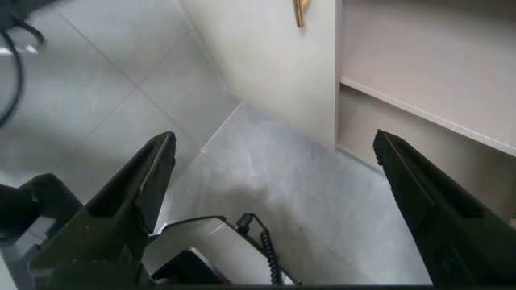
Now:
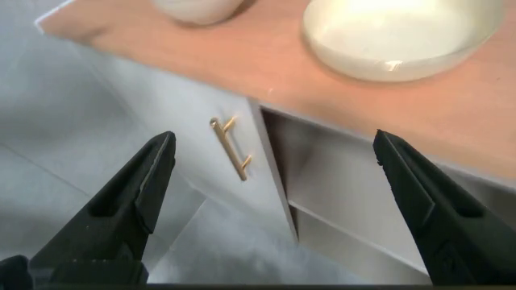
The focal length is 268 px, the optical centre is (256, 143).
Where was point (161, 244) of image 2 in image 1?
[194, 144]
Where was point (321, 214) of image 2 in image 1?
[382, 90]
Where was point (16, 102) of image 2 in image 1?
out of view
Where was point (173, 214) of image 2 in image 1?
[207, 116]
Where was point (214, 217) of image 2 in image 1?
[247, 123]
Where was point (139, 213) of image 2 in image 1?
on the gripper
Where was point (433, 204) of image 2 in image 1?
on the gripper
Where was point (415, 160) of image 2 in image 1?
on the gripper
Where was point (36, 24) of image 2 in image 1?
out of view
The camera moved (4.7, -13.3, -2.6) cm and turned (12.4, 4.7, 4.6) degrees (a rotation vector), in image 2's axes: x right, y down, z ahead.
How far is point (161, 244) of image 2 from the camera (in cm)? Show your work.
In image 1: (194, 144)
Lens distortion: small
With the camera's turn undone = (194, 144) rotated by (-12.4, -4.7, -4.6) degrees = (171, 210)
Parallax in y = 210 - 244 = -34 px
Pixels from centre = 210 - 143 = 67 px
Depth = (focal length · move down - pixels from centre · move ahead) / parallax = (268 · (-13.3) - 67 · (-2.6)) / (-34) = (-3564.4 - (-174.2)) / (-34) = -3390.2 / (-34) = 99.7 cm
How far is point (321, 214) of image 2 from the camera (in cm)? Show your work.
In image 1: (382, 90)
Lens distortion: small
With the camera's turn undone = (382, 90) rotated by (-12.4, -4.7, -4.6) degrees = (352, 141)
Parallax in y = 141 - 214 = -73 px
Pixels from centre = 141 - 143 = -2 px
Depth = (focal length · move down - pixels from centre · move ahead) / parallax = (268 · (-13.3) - (-2) · (-2.6)) / (-73) = (-3564.4 - 5.2) / (-73) = -3569.6 / (-73) = 48.9 cm
